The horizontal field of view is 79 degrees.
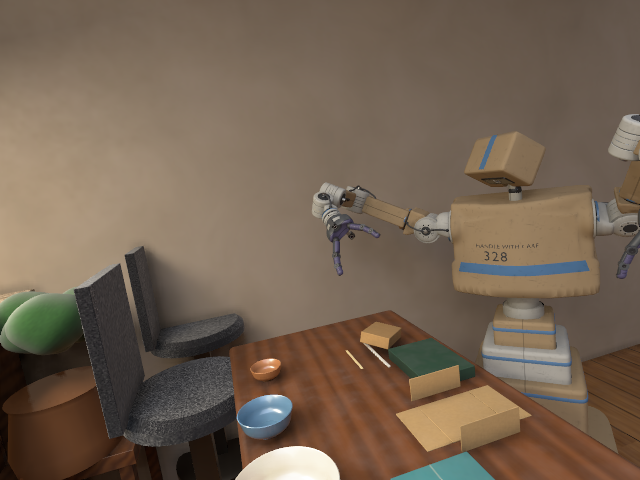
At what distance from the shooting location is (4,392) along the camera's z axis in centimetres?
128.9

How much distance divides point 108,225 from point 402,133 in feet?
4.17

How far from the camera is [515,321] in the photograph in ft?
4.16

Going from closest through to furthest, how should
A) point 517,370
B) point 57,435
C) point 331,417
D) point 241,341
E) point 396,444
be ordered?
point 396,444, point 331,417, point 57,435, point 517,370, point 241,341

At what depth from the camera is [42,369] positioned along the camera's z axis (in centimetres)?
143.8

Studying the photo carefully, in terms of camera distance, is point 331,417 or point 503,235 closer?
point 331,417

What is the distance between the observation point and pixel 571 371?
1.25 metres

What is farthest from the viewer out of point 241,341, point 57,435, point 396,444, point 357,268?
point 357,268

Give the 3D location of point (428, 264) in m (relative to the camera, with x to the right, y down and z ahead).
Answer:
(0.517, 0.117, 1.837)

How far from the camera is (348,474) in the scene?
638mm

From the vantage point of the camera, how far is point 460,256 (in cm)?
131.1

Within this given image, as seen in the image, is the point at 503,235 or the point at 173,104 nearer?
the point at 503,235

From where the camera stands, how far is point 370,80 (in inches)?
65.36

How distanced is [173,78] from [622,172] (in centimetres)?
231.1

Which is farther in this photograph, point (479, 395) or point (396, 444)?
point (479, 395)

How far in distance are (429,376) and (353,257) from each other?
93.8 centimetres

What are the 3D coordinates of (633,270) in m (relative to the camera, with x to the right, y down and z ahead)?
(1.796, 0.175, 2.206)

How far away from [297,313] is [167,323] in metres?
0.53

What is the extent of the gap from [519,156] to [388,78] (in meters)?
0.79

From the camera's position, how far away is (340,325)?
1289mm

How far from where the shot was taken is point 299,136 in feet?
5.26

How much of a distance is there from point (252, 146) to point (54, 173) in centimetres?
71.5

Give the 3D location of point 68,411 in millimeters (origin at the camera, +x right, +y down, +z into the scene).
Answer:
(-743, 507, 1139)
